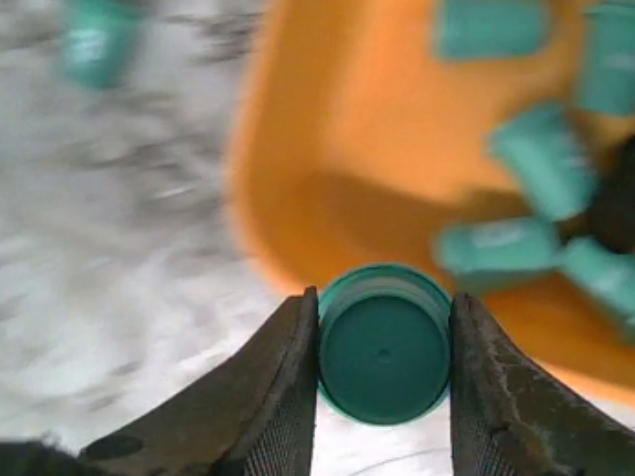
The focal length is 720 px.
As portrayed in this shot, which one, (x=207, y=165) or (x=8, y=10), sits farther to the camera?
(x=8, y=10)

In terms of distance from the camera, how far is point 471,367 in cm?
10.2

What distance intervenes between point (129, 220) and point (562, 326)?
21.5cm

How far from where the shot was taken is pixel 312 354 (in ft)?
0.394

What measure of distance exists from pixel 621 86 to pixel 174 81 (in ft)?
0.691

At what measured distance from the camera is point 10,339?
39.1 cm

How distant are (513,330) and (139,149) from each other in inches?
8.14

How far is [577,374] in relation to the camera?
8.84 inches

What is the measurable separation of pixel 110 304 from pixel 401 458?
0.163 meters

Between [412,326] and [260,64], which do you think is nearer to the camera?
[412,326]

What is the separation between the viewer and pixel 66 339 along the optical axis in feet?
1.242

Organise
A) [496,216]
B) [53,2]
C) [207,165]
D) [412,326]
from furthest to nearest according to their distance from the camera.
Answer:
[53,2] → [207,165] → [496,216] → [412,326]

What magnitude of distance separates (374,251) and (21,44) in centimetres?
22.5

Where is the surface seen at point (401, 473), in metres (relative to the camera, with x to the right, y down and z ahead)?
(0.037, 0.103, 0.314)

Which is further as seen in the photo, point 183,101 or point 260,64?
point 183,101

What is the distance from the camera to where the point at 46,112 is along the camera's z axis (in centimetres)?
38.7

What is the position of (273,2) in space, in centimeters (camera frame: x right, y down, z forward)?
(-1.6, -8.7, 26.8)

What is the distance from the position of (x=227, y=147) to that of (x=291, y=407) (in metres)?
0.261

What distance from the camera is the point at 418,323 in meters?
0.132

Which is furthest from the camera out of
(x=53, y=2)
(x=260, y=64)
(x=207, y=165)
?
(x=53, y=2)

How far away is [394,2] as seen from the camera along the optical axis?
1.027 ft

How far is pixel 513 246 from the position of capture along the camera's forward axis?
27.0 cm

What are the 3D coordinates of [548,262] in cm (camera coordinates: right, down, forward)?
(8.8, 0.9, 26.7)
